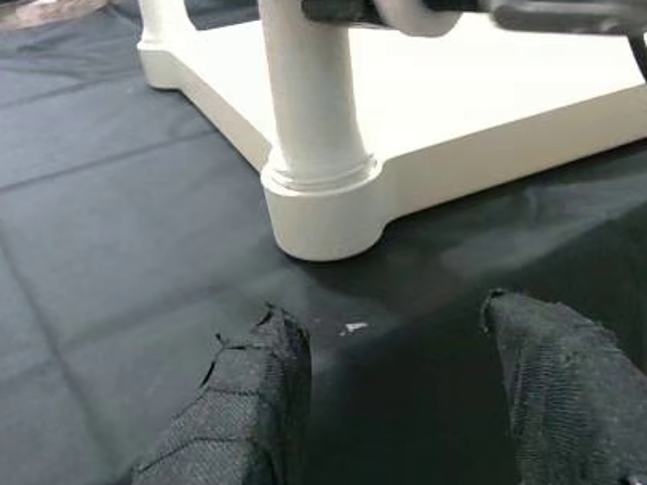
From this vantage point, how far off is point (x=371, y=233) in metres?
0.295m.

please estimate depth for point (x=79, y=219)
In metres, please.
0.378m.

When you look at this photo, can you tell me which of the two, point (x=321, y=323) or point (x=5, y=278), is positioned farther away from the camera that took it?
Point (x=5, y=278).

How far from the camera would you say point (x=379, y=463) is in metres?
0.247m.

